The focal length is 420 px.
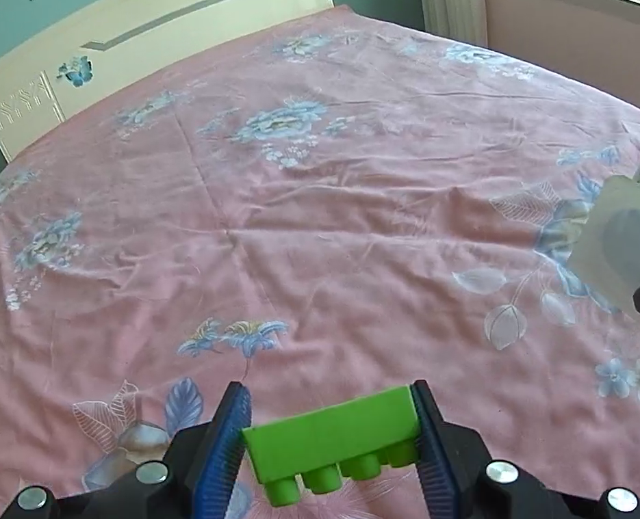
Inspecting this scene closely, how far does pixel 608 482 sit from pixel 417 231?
0.394 m

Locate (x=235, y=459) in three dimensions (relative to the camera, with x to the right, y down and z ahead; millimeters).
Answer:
(-22, 51, 98)

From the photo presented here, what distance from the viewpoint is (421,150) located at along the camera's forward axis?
2.297 ft

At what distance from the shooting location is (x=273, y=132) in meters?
0.896

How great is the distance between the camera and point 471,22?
173.5cm

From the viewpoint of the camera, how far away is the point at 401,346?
43.2 cm

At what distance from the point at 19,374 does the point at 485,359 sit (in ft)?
2.193

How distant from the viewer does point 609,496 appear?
0.059 metres

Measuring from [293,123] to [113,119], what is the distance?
2.983 feet

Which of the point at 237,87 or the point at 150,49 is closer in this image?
the point at 237,87

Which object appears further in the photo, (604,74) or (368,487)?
(604,74)

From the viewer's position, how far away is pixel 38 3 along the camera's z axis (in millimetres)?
1350

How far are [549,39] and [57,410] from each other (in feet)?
6.731

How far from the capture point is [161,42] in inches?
66.45

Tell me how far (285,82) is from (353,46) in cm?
32.7

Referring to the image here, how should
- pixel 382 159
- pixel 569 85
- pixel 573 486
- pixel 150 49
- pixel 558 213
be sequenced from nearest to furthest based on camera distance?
1. pixel 573 486
2. pixel 558 213
3. pixel 382 159
4. pixel 569 85
5. pixel 150 49

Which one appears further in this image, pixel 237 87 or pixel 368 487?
pixel 237 87

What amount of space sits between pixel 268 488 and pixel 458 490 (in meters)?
0.044

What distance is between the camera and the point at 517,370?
1.206 ft

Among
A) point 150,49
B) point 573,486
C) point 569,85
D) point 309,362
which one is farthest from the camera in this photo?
point 150,49

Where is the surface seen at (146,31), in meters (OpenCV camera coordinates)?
(-0.807, -1.075, 1.631)

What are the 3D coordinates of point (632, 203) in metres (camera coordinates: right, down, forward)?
(0.100, -0.020, 0.106)

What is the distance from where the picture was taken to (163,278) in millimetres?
601
